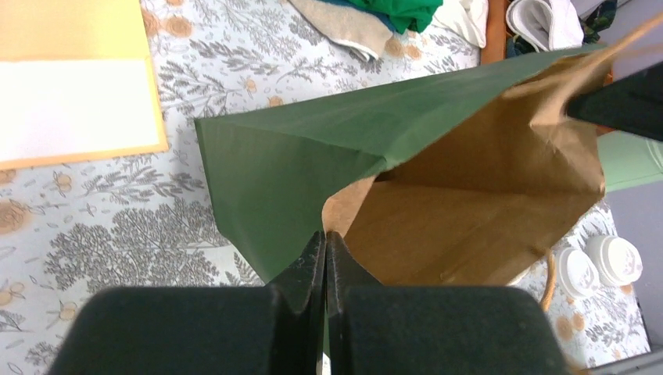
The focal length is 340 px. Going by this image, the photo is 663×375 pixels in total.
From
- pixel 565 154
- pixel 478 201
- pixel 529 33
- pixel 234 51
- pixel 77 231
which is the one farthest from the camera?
pixel 529 33

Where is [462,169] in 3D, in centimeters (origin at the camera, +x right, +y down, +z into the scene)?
(11.3, -1.9, 29.3)

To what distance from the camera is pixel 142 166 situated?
1.123 ft

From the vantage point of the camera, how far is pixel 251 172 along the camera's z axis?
22.4 centimetres

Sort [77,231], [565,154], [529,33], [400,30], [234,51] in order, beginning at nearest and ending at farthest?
[565,154]
[77,231]
[234,51]
[400,30]
[529,33]

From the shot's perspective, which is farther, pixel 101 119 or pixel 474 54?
pixel 474 54

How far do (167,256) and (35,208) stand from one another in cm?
11.8

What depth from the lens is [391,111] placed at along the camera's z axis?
162mm

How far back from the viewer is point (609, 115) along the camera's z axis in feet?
0.732

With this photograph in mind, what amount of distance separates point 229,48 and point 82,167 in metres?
0.216

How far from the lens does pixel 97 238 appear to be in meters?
0.310

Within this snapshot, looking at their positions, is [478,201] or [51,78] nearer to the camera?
[478,201]

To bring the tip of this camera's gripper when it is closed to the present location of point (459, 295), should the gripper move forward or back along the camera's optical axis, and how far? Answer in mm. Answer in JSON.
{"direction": "back", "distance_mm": 115}

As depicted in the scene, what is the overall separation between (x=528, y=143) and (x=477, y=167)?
4.4cm

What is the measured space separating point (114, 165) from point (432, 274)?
1.034ft

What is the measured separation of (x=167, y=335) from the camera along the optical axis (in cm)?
3.1

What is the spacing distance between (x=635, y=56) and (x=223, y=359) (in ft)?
3.272

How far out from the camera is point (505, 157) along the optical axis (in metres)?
0.267

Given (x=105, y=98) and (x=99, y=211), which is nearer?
(x=99, y=211)

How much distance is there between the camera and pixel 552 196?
0.822ft

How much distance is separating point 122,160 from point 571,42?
0.752m

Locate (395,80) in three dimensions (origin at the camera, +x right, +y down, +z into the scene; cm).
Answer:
(9.7, -17.3, 52.3)

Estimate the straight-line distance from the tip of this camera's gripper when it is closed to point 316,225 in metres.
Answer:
0.010

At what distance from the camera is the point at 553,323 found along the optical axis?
53.2 cm

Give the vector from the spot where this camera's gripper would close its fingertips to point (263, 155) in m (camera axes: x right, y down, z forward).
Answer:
(-0.040, -0.041, 0.055)

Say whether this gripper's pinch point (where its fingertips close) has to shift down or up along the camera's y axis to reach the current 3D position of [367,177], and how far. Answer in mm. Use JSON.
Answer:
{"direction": "up", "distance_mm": 24}

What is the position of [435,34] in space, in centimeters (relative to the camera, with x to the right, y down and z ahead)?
(18.1, -27.8, 59.4)
